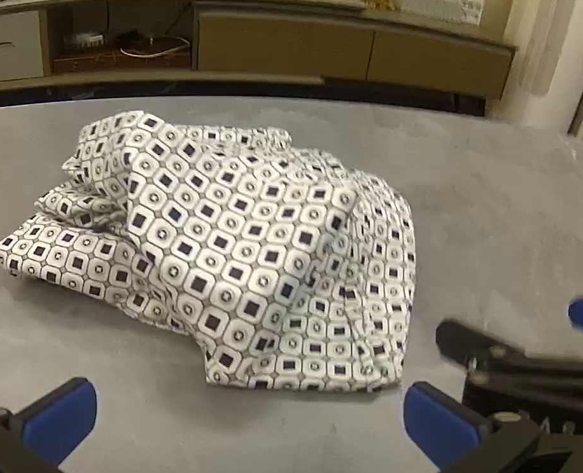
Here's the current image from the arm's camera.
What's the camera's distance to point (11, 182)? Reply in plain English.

Depth: 46.3 cm.

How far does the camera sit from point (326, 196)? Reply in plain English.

Maybe 27.7 cm.

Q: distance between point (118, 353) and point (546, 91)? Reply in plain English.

Just about 196.8 cm.

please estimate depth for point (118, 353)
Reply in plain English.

About 32.6 cm.

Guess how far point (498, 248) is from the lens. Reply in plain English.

It's about 50.2 cm away.

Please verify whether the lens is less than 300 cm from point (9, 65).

yes

